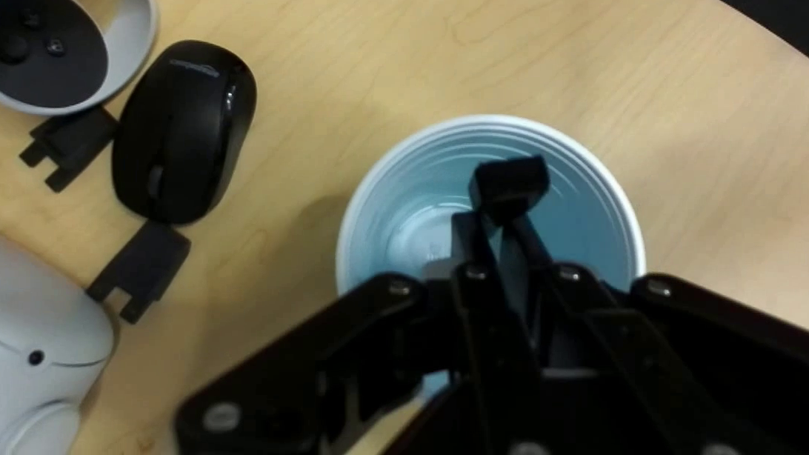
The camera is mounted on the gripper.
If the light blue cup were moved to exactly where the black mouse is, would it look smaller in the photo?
yes
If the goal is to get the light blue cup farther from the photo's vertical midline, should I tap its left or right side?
left
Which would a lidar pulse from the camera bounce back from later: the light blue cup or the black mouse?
the black mouse
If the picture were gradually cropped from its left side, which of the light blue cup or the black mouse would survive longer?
the light blue cup
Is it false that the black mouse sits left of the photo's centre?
no
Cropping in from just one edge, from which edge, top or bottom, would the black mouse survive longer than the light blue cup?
bottom
